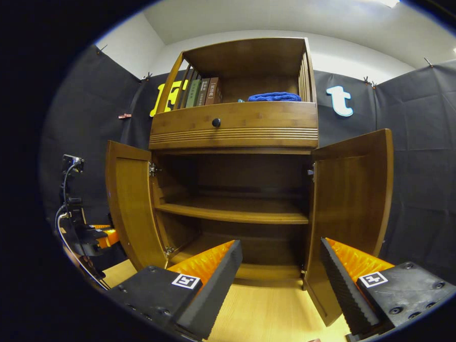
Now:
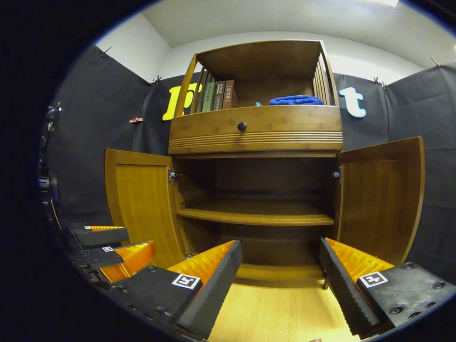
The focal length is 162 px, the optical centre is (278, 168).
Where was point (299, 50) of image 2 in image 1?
[284, 48]
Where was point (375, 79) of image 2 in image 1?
[365, 78]
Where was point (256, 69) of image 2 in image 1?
[241, 66]
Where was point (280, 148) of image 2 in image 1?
[252, 145]
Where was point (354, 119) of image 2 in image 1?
[340, 118]
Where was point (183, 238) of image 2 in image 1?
[162, 233]
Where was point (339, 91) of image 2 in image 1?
[323, 89]
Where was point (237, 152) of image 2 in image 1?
[211, 148]
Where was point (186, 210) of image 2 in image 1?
[165, 205]
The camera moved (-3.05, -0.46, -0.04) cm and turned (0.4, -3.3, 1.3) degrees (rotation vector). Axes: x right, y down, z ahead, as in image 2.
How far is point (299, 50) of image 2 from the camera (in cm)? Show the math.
In image 1: (284, 48)
Lens distortion: too large to triangulate
Estimated depth ≈ 32.1 cm
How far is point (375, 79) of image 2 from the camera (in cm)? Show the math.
In image 1: (365, 78)
Lens distortion: too large to triangulate
Estimated depth ≈ 59.7 cm
